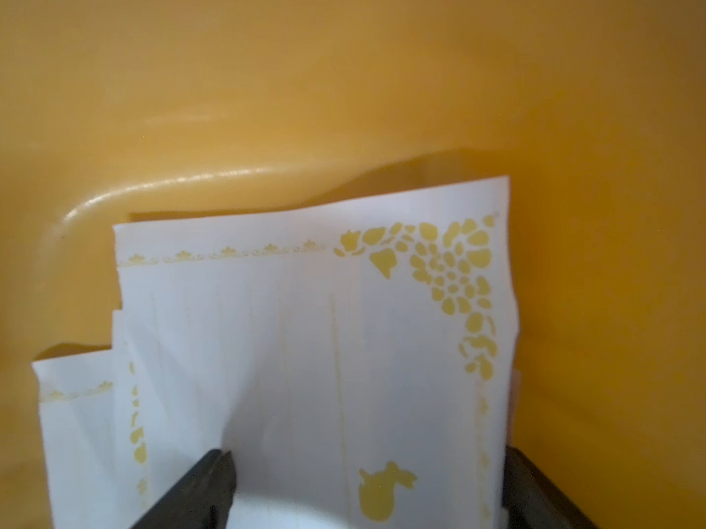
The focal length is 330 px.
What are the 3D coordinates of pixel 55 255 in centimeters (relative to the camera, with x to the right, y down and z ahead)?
(-8.2, -0.2, 9.5)

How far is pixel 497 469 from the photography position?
82mm

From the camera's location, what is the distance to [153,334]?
9.4cm

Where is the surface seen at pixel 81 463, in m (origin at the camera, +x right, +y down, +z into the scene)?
(-0.079, 0.054, 0.097)

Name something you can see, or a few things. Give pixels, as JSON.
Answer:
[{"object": "storage box", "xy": [366, 79]}]

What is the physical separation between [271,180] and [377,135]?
31mm

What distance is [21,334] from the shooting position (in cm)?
9.5

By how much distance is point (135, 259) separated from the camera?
94 mm

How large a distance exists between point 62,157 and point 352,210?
0.07 m

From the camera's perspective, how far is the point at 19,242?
0.298 ft

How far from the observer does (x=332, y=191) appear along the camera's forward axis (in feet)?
0.31

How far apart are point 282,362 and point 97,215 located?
6.4cm

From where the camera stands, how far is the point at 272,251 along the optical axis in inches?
3.69

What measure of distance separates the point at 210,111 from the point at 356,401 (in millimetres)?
79

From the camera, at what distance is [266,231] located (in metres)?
0.09
